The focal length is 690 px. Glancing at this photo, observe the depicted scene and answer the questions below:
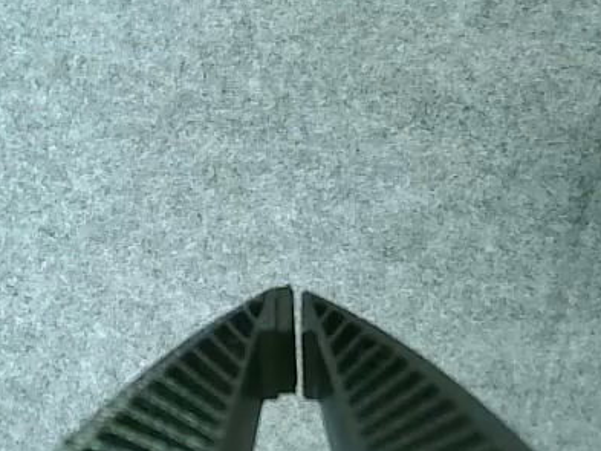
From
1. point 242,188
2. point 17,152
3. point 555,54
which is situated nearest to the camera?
point 555,54

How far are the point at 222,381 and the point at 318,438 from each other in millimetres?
171

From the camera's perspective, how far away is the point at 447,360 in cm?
25.9

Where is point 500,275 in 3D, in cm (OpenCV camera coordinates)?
(7.4, 1.9, 25.4)

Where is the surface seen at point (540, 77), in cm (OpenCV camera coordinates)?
(9.0, -5.5, 25.2)

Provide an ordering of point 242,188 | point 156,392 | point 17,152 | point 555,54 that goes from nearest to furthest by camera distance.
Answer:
point 156,392 < point 555,54 < point 242,188 < point 17,152

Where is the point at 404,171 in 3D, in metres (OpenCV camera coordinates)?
(0.041, -0.021, 0.267)

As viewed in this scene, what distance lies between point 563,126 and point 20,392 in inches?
10.01

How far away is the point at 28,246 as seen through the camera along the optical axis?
1.045ft

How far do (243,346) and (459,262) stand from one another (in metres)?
0.152

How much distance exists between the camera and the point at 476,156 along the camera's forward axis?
0.258 metres

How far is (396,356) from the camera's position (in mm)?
115

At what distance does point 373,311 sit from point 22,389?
0.163m

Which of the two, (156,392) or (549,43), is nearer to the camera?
(156,392)

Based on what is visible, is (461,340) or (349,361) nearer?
(349,361)

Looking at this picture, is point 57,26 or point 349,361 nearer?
point 349,361

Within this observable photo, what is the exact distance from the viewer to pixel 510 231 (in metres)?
0.253

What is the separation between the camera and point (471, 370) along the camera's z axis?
0.256 meters

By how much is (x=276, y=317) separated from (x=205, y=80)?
7.31 inches

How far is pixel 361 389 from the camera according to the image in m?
0.108

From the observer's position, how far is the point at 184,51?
29.9cm

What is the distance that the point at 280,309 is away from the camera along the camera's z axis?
0.443 feet

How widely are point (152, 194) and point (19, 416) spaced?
4.49 inches
